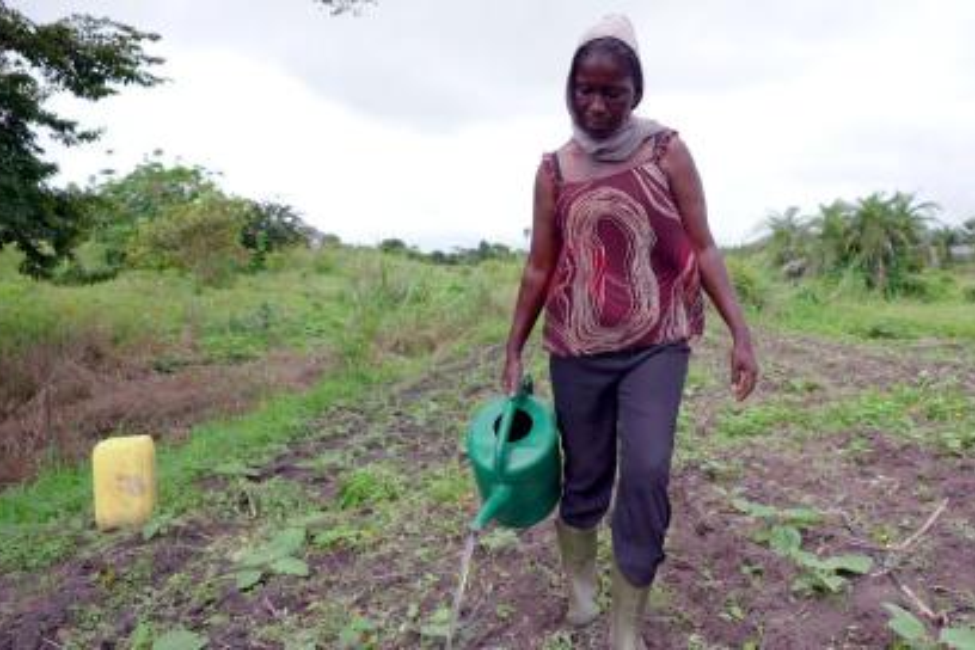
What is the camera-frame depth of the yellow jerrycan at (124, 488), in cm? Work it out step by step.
Opposite edges: (123, 435), (123, 528)
Actual size parallel to the image plane ≈ 36.0 cm
Apparent size = 528 − 435 = 93 px
Focal length ≈ 810 px
Distance = focal length × actual size / apparent size = 810 × 36.0 / 93 = 313.5 cm
